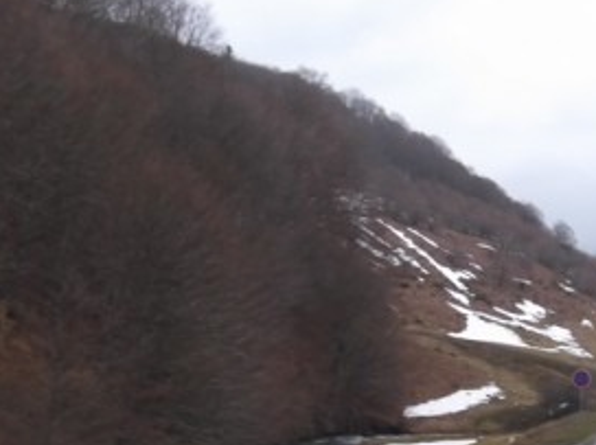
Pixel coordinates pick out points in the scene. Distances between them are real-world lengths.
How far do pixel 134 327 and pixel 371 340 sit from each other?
1210 inches

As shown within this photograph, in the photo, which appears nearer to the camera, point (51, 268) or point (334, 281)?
point (51, 268)

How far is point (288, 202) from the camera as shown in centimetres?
6432

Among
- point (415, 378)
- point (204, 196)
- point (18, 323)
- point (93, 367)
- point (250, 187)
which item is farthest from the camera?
point (415, 378)

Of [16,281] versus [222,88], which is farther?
[222,88]

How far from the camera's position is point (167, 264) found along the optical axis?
120 ft

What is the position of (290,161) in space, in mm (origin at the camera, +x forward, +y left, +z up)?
(69304, 388, 3461)

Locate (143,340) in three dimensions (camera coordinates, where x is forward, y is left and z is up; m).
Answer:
(33.47, 4.21, -3.27)

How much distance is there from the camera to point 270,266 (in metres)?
54.4

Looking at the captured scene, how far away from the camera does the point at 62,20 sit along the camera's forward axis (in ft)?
184

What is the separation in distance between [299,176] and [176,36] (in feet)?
33.7

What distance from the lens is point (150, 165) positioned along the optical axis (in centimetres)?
4361

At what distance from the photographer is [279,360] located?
51.3 metres

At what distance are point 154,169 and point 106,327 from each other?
36.4ft

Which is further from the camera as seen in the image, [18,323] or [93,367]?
[18,323]

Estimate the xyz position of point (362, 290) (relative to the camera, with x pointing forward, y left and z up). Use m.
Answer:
(65.72, -3.53, -3.72)

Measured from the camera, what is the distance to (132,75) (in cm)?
5687

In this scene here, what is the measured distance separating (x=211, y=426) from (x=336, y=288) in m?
30.9

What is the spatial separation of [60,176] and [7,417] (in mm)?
14337

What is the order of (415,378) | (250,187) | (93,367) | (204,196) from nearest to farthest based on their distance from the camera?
(93,367), (204,196), (250,187), (415,378)

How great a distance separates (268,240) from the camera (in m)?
56.5

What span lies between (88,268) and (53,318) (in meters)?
3.31

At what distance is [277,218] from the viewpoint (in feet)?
204
